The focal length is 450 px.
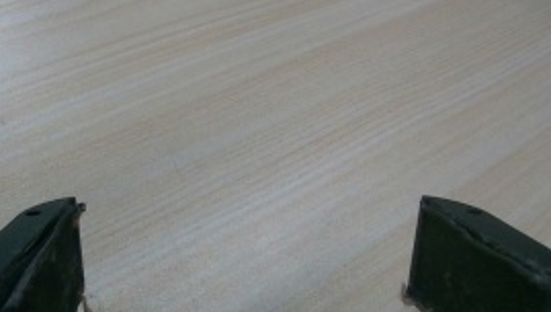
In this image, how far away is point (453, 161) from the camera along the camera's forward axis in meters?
0.179

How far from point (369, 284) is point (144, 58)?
0.387 ft

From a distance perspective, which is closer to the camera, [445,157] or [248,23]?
[445,157]

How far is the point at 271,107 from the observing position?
0.174m

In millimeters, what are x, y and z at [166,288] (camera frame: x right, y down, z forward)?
(-31, 38, 121)

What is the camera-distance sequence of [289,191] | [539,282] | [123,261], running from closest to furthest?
[539,282], [123,261], [289,191]

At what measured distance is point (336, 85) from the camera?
191 millimetres

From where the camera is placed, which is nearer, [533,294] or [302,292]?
[533,294]

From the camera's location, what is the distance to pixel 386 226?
153mm

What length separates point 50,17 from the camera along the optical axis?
17.7 centimetres

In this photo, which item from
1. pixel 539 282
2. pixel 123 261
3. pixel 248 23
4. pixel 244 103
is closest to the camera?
pixel 539 282

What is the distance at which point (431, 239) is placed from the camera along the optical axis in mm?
93

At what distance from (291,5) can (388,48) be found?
49 millimetres

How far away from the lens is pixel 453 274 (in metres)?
0.087

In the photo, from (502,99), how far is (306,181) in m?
0.107

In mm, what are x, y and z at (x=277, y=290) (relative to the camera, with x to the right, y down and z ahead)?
(0, 39, 129)

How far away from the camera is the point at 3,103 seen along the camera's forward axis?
0.478 feet

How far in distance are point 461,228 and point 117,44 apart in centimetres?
14.6

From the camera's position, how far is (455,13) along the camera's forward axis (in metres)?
0.245

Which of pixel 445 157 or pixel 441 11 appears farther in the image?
pixel 441 11

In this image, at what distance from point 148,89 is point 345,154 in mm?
77

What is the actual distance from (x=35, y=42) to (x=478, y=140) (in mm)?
179

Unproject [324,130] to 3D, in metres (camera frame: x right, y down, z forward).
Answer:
(0.018, -0.009, 0.173)
